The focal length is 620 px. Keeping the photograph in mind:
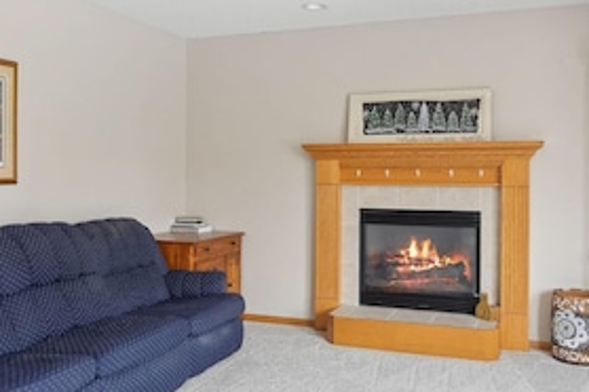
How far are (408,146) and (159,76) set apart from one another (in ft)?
7.17

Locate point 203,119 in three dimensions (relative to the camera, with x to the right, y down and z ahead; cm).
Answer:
(-82, -70, 555)

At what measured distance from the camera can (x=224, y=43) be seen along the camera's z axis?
5.46 metres

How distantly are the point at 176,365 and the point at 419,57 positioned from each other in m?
2.95

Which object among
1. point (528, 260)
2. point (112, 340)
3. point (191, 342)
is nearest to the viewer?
point (112, 340)

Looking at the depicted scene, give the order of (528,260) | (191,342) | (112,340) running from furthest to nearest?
(528,260)
(191,342)
(112,340)

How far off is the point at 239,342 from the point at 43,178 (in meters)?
1.75

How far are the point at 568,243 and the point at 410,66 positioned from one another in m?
1.80

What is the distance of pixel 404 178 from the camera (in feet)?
15.9

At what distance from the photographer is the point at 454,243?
4790 mm

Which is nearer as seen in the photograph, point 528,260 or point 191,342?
point 191,342

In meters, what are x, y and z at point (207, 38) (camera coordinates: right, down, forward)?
(-0.78, -1.42, 5.52)

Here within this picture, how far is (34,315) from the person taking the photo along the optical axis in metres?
3.28

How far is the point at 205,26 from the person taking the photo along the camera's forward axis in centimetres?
509

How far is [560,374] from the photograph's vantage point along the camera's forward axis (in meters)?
3.95

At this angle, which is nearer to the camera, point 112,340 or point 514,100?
point 112,340

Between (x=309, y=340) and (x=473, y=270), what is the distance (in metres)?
1.38

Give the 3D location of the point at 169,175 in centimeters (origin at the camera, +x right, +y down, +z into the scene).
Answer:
(-109, -18, 539)

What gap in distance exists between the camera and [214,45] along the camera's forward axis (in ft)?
18.0

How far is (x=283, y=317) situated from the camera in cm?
531

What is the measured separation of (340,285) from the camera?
5.08 metres

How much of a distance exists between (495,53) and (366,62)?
1009mm

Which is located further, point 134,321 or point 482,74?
point 482,74
